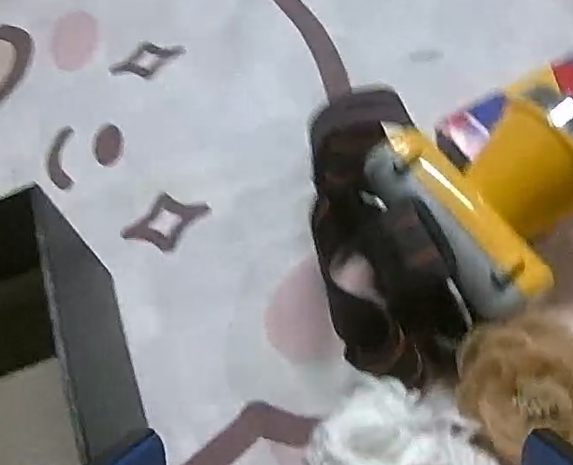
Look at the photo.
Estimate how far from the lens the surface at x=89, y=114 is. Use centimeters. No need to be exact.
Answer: 31 cm
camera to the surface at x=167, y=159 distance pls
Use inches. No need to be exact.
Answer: 11 in
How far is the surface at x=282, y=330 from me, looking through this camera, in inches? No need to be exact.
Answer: 9 in
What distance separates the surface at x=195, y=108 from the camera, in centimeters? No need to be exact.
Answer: 30 cm
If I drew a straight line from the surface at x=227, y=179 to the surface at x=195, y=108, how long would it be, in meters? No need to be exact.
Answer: 0.05 m
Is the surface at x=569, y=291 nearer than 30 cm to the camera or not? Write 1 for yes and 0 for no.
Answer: 1
